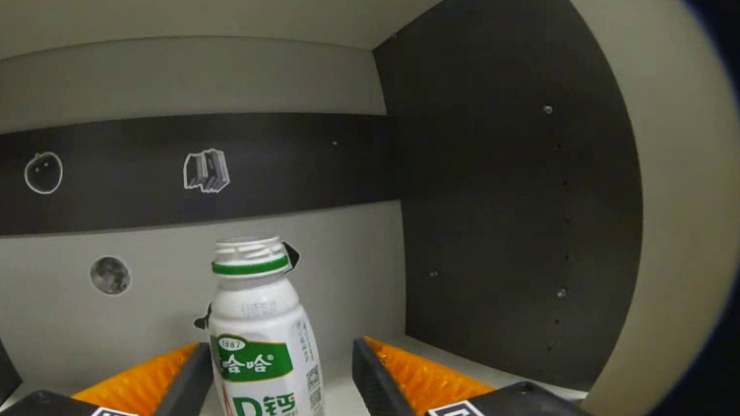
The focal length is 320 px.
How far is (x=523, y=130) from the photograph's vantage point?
0.798 ft

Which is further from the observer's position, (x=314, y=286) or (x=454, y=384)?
(x=314, y=286)

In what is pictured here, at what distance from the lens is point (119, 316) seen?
0.215 metres

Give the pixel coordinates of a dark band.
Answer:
[278, 166]

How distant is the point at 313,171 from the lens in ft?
1.077

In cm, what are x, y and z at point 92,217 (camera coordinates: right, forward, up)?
(-24.6, 20.3, -1.4)

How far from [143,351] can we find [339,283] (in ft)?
0.764

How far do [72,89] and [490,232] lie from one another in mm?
447

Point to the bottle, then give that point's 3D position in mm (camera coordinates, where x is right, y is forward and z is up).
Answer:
[266,363], at (-43, 127, -85)

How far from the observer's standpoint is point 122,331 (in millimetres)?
215

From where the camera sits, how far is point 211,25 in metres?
0.249

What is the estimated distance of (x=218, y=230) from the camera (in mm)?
273

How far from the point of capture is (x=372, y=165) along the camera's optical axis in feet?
1.220

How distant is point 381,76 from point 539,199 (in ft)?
0.878

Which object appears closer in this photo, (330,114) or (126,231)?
(126,231)

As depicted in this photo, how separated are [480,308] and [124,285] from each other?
0.354m

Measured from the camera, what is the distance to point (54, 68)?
6.62 inches

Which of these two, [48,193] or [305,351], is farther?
[48,193]

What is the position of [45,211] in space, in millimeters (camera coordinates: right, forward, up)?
(-290, 173, -9)
